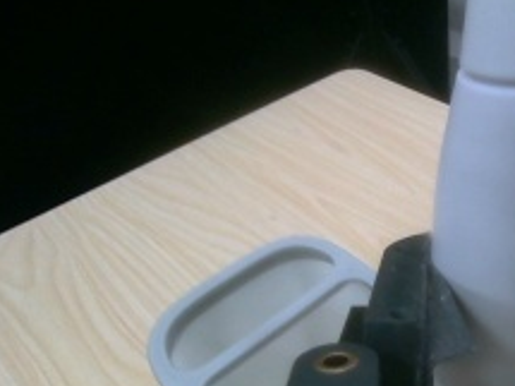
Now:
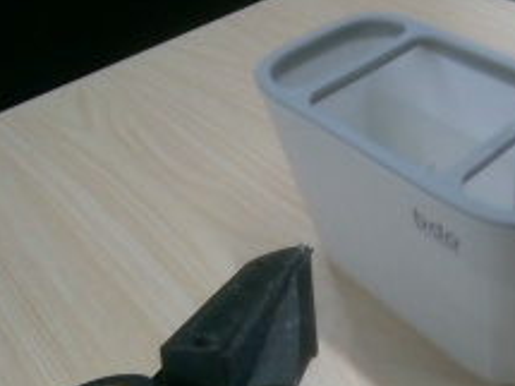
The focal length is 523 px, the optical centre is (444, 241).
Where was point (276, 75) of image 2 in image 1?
[177, 335]
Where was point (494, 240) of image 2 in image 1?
out of view
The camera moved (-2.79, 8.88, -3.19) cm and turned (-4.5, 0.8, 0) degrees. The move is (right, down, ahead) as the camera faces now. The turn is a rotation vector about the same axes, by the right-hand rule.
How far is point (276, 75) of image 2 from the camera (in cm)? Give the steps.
In image 1: (177, 335)
Lens distortion: small
Corrected for the turn = (177, 335) rotated by (4.5, -0.8, 0) degrees = (171, 294)
Shift in y = 294 − 75 = 219 px
Pixels from centre = 294 − 241 = 53 px
Depth = (focal length × move down − pixels from centre × move ahead) ÷ shift = (523 × 8.88 − 53 × (-3.19)) ÷ 219 = (4644.24 − (-169.07)) ÷ 219 = 4813.31 ÷ 219 = 22.0 cm
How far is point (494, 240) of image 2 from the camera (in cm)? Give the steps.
In image 1: out of view, so can't triangulate
Depth ≈ 15.7 cm
